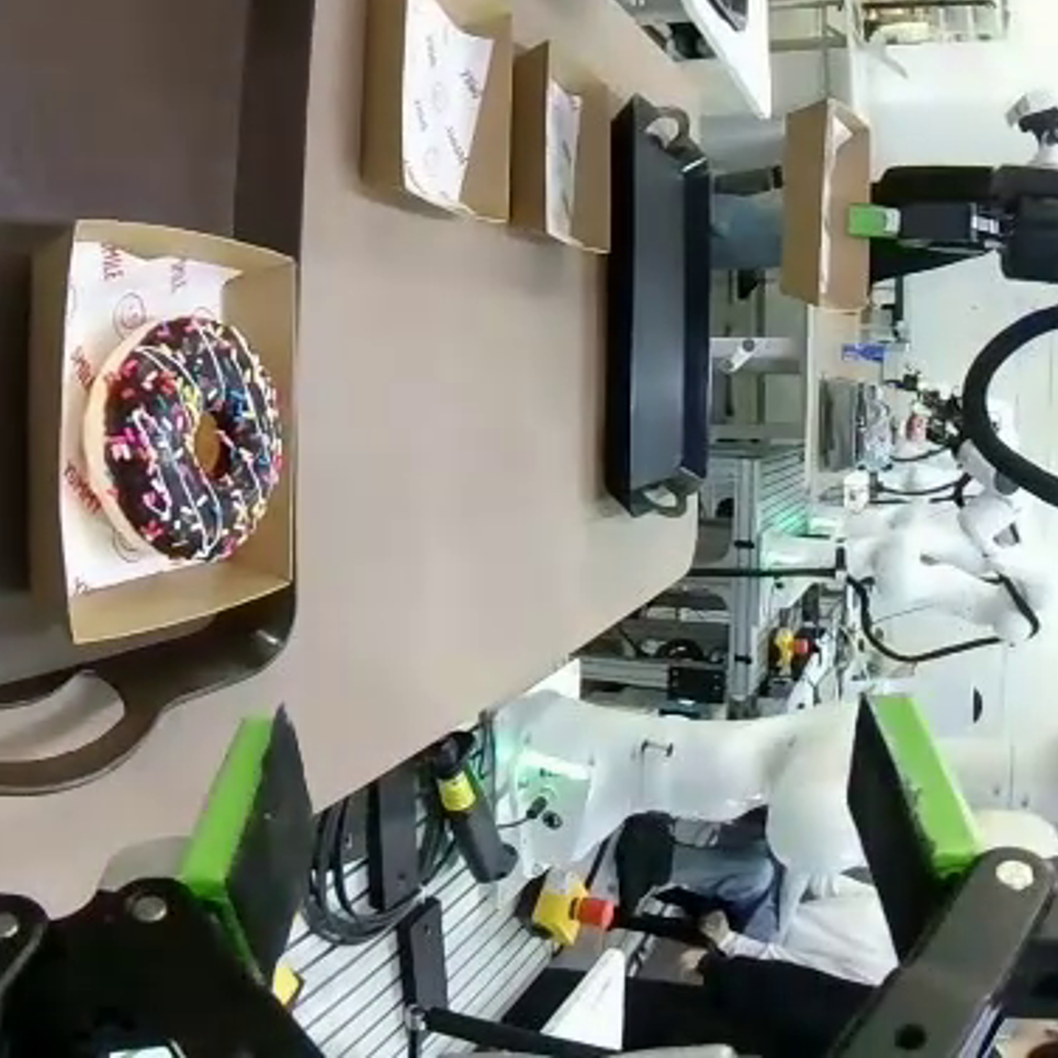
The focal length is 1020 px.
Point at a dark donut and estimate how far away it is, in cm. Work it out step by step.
Pixel: (189, 370)
Edge pixels: (164, 322), (207, 557)
Apparent span = √((207 − 164)² + (557 − 322)²) = 239 px
True span ≈ 9.0 cm
Depth = focal length × true span ÷ apparent span = 1020 × 9.0 ÷ 239 = 38.4 cm
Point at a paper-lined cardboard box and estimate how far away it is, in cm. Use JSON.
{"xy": [460, 94], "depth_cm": 63.6}
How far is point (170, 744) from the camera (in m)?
0.400
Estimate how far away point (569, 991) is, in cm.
116.1
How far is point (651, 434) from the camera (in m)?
0.997
